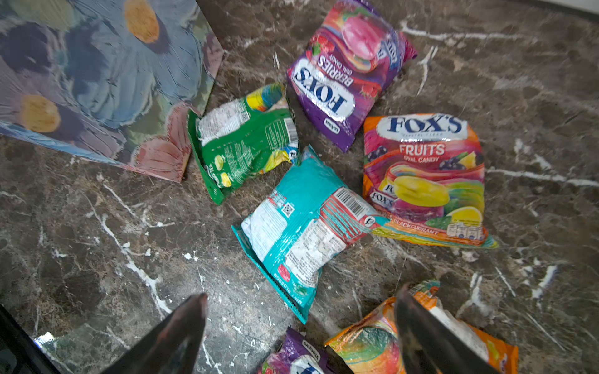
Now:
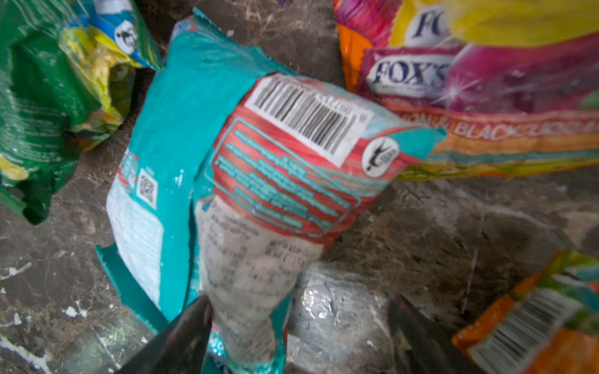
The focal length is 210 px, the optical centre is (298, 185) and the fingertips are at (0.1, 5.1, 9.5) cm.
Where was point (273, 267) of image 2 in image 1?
[330, 247]
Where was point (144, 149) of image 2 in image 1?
[290, 196]
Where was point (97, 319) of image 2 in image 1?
[203, 264]
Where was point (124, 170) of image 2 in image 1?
[275, 199]
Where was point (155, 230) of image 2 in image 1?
[283, 225]
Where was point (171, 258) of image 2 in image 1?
[284, 237]
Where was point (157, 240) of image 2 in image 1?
[282, 229]
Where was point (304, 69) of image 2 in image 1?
[346, 179]
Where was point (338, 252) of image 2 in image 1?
[343, 259]
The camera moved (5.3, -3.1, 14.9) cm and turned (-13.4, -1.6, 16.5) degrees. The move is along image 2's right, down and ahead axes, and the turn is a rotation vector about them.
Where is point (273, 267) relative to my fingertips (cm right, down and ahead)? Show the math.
Match in image 1: (330, 247)
Lens distortion: small, but non-square pixels can throw off triangulation
Depth ≈ 6.8 cm
Right of the camera = (x − centre x) × depth / focal length = (273 − 298) × 6.8 / 210 = -0.8 cm
Down from the camera = (y − centre y) × depth / focal length = (267 − 185) × 6.8 / 210 = 2.7 cm
From the fingertips = (right, down, depth) − fingertips = (-0.8, 2.7, 6.8) − (0.1, 5.1, 9.5) = (-0.9, -2.4, -2.7) cm
Between the fingers? no
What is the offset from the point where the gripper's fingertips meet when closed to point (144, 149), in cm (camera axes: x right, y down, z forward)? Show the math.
Match in image 1: (290, 196)
Lens distortion: small
Corrected for the turn = (290, 196) rotated by (13.4, 1.6, -16.5) degrees = (292, 148)
Disparity in x = 292 − 144 = 148 px
Pixels from centre = 292 − 298 = -6 px
Depth = (focal length × move right − pixels from centre × move ahead) / disparity = (210 × 5.3 − (-6) × 14.9) / 148 = (1113 − (-89.4)) / 148 = 1202.4 / 148 = 8.1 cm
Right of the camera = (x − centre x) × depth / focal length = (144 − 298) × 8.1 / 210 = -5.9 cm
Down from the camera = (y − centre y) × depth / focal length = (149 − 185) × 8.1 / 210 = -1.4 cm
From the fingertips = (right, down, depth) − fingertips = (-5.9, -1.4, 8.1) − (0.1, 5.1, 9.5) = (-6.0, -6.5, -1.4) cm
Between the fingers? no
